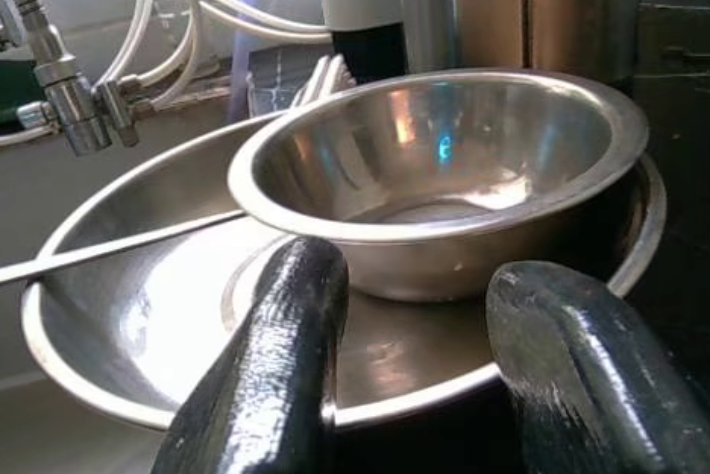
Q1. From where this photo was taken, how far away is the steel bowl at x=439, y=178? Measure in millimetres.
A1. 221 millimetres

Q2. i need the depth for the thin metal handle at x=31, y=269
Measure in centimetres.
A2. 18 centimetres

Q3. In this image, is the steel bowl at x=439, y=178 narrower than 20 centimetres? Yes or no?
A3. Yes

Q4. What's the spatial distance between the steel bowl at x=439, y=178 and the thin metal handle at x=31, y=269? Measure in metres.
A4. 0.14 metres

